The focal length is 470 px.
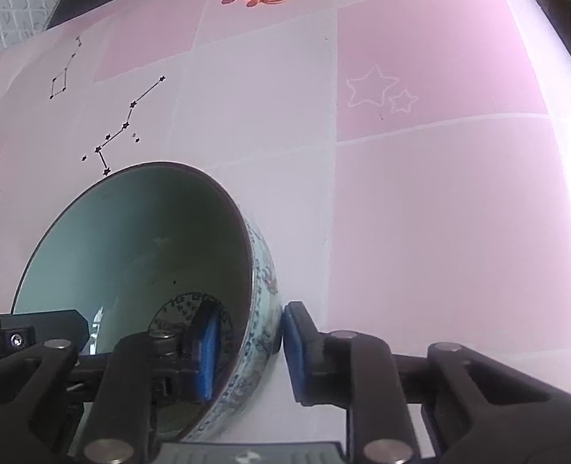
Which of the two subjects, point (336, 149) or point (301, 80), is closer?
point (336, 149)

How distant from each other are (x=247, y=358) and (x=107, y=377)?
4.4 centimetres

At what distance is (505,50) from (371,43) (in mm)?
71

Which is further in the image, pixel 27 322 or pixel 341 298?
pixel 341 298

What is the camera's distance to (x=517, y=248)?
0.528 ft

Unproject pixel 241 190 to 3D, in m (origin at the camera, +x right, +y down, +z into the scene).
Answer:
(-0.021, -0.020, 0.226)

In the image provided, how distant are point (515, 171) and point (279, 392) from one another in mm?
125

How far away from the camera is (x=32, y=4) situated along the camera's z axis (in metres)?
0.923

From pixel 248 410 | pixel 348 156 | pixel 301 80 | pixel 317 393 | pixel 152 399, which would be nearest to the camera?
pixel 152 399

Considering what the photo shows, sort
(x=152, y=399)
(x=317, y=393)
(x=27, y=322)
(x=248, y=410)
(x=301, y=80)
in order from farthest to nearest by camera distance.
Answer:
(x=301, y=80)
(x=248, y=410)
(x=27, y=322)
(x=317, y=393)
(x=152, y=399)

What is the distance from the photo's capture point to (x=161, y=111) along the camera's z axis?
0.280 meters

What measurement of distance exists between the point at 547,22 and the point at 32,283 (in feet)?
0.934

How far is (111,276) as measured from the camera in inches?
7.01

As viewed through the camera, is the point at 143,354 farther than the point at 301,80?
No

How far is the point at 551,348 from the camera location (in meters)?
0.141

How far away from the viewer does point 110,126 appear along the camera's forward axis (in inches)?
11.73

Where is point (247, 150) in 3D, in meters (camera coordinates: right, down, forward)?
(-0.019, -0.041, 0.235)

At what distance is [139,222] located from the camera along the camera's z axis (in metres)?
0.172

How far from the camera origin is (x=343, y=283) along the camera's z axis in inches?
7.26

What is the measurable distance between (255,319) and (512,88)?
0.513 ft

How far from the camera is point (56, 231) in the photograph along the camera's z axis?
165 mm

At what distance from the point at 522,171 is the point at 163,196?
5.44 inches

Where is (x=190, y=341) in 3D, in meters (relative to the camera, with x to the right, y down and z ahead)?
(-0.022, 0.025, 0.106)
